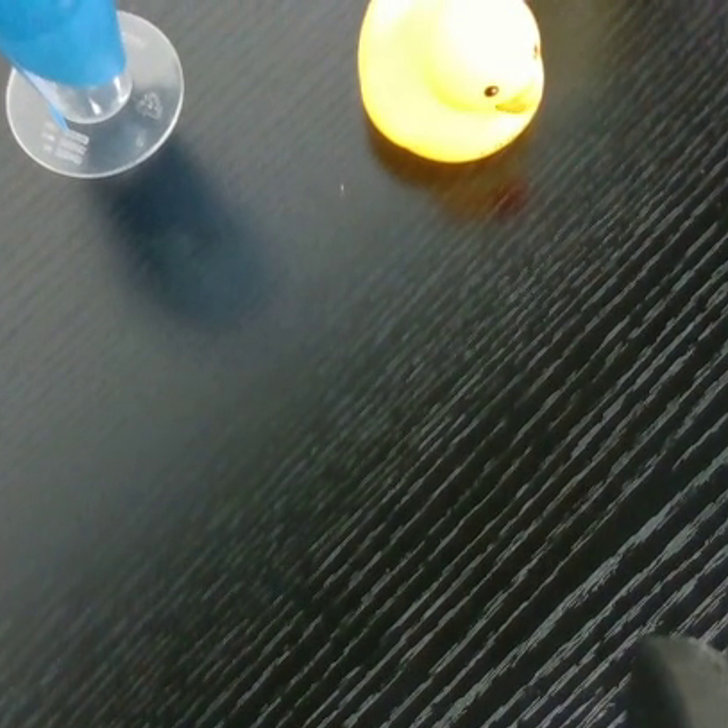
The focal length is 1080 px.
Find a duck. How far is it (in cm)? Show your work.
Position in the image: (451, 76)
Endpoints: (360, 81), (542, 81)
Size in pixels = 542 - 360 = 182 px
Physical size ≈ 5.0 cm
Depth = focal length · physical size / size in pixels = 1080 · 5.0 / 182 = 29.7 cm
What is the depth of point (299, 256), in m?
0.306
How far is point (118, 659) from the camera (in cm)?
28.1
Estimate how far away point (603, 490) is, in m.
0.279
